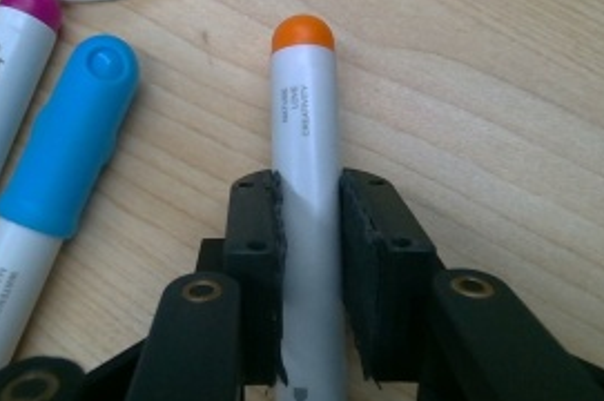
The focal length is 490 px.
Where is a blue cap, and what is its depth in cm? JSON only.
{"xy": [72, 143], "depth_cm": 10.7}
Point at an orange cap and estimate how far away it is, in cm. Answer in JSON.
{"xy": [302, 30], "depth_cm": 9.3}
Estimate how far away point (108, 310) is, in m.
0.113
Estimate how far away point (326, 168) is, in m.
0.089
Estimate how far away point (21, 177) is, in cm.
10.5
